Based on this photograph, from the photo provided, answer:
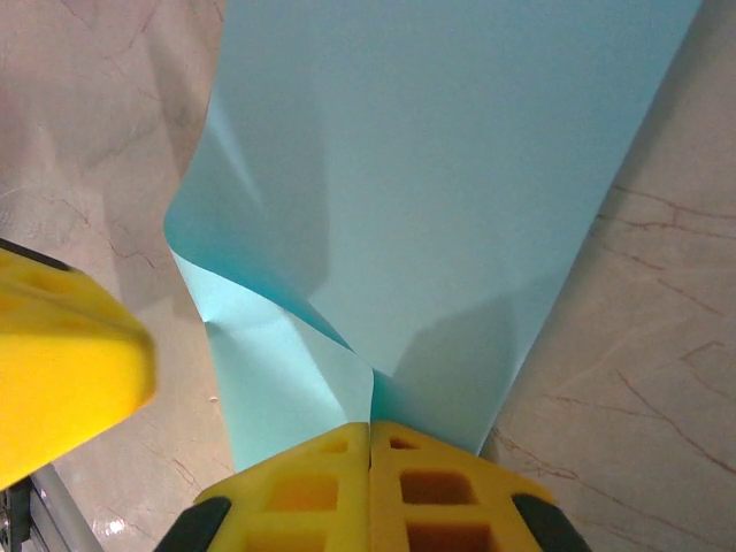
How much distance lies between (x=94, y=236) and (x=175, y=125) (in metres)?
0.070

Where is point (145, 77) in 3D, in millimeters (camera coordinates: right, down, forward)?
(-65, -59, 133)

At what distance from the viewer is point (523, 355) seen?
7.3cm

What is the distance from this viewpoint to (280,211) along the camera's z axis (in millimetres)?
104

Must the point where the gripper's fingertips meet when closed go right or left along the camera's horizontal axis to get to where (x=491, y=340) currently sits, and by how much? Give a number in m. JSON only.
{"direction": "right", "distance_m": 0.020}

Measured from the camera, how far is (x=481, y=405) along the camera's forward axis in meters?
0.079

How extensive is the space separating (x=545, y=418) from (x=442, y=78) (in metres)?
0.058

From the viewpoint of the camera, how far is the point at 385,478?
0.068 meters

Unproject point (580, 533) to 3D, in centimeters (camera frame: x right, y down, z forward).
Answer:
(3.4, 4.0, 7.1)

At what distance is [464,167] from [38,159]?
20.2 centimetres

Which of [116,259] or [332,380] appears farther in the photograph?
[116,259]

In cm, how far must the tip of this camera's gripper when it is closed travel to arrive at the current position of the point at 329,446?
1.6

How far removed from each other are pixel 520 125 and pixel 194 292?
0.096m

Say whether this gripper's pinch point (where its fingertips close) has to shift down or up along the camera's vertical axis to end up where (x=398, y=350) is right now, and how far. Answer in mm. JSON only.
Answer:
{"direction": "up", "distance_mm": 21}

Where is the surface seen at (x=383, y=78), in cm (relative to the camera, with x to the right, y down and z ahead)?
(0.4, -3.6, 8.2)

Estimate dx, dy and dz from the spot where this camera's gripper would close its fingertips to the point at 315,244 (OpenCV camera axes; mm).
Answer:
(-12, -42, 6)

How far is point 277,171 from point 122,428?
0.135 m

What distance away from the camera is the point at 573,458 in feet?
0.230

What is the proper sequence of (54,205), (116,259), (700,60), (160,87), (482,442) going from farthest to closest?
(54,205) → (116,259) → (160,87) → (482,442) → (700,60)

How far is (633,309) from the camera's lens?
0.062 meters

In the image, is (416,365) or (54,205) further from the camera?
(54,205)

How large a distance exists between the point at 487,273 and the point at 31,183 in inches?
8.64

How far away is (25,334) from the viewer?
7.4 centimetres

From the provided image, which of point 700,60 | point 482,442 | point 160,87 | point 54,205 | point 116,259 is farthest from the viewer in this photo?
point 54,205

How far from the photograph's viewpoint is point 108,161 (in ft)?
0.506

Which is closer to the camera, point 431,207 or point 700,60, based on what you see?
point 700,60

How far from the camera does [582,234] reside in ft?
0.214
